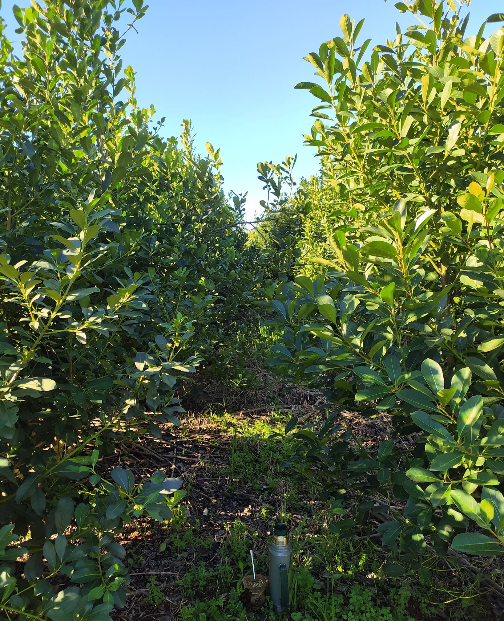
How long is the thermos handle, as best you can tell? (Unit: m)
0.2 m
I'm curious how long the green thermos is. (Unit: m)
0.4 m
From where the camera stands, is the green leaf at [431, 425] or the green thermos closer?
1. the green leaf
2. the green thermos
1
